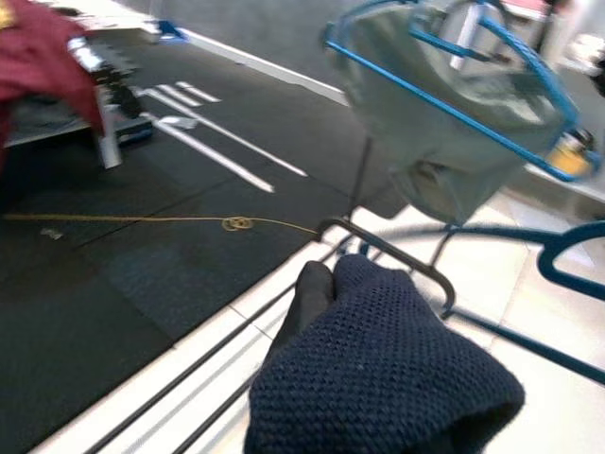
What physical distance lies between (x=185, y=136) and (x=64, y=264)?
736mm

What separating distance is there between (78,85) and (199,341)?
0.75 meters

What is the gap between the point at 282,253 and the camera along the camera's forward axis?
1122 mm

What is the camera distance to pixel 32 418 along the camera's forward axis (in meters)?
0.69

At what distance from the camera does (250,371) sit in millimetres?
839

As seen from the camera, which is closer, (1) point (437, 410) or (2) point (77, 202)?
(1) point (437, 410)

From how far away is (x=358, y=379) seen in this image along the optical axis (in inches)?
2.42

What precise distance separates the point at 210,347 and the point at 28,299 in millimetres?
430

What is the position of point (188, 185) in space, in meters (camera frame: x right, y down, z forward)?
(-0.398, -0.137, 1.287)

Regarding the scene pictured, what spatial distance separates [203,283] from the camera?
98.5 centimetres

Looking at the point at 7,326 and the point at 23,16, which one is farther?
the point at 23,16

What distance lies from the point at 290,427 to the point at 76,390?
2.825ft

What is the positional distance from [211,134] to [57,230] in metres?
0.72

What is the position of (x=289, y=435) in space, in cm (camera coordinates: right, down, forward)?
(-0.3, 3.3, 6.1)

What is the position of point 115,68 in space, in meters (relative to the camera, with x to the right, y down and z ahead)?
(-0.512, -0.423, 1.020)

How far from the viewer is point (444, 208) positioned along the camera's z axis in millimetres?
605

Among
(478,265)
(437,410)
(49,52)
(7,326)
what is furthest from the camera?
(478,265)

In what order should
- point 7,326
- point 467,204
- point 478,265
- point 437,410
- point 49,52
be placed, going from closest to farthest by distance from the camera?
point 437,410, point 467,204, point 7,326, point 49,52, point 478,265

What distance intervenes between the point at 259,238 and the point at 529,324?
0.82 m

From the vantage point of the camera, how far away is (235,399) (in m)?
0.77

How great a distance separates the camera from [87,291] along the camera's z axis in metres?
0.91

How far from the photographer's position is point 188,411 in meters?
0.75
